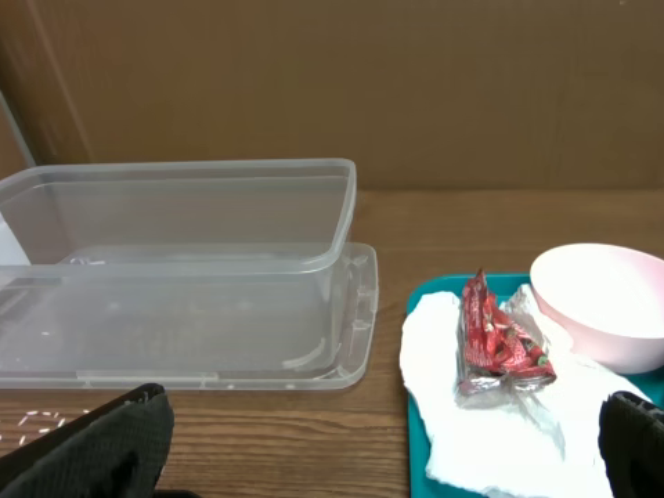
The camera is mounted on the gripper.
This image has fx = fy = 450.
### Which image half, right or left, should the arm drop a lid in so it is on the other side from the red snack wrapper at (502, 358)?
Left.

### Which direction, right or left, would the red snack wrapper at (502, 358) travel in this view if relocated to the gripper's other side?
Left.

